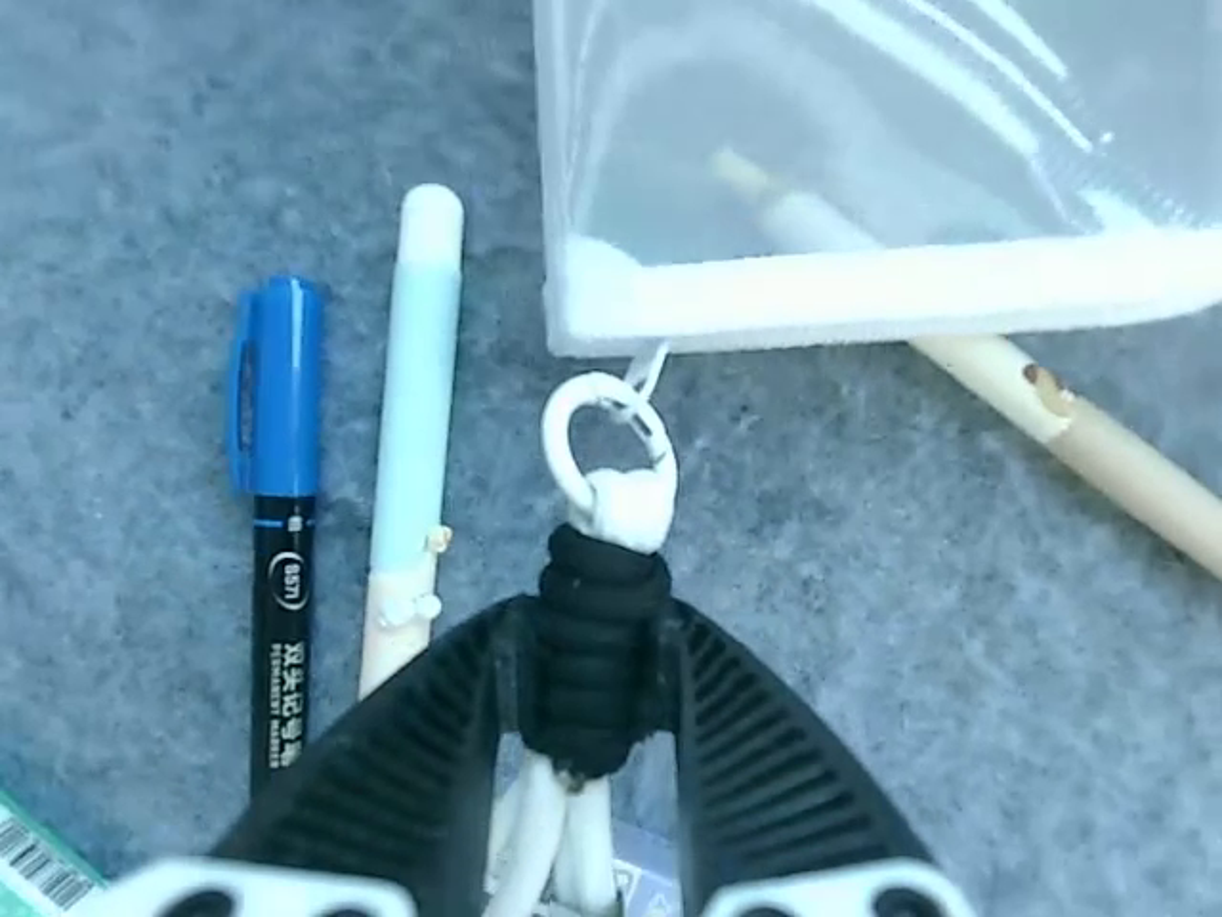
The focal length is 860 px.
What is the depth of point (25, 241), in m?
0.170
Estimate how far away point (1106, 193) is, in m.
0.156
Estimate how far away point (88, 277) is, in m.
0.170
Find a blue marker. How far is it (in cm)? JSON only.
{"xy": [277, 392], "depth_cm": 16.0}
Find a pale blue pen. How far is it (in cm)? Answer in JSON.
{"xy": [411, 423], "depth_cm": 15.9}
